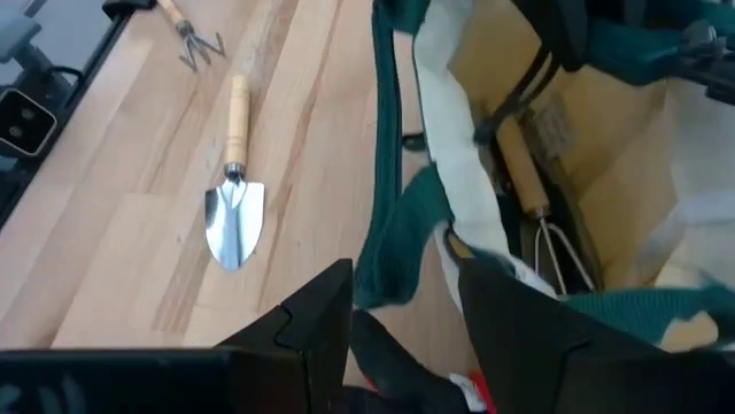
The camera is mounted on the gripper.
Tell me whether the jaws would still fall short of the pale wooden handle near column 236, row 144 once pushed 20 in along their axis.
no
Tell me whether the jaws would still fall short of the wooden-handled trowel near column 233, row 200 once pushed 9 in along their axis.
no
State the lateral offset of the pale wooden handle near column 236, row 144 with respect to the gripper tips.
left 118 mm
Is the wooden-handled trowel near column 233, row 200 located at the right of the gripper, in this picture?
no
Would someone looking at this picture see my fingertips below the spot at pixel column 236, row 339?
no
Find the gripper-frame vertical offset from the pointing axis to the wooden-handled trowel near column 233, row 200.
down 38 mm
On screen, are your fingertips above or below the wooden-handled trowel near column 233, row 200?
below
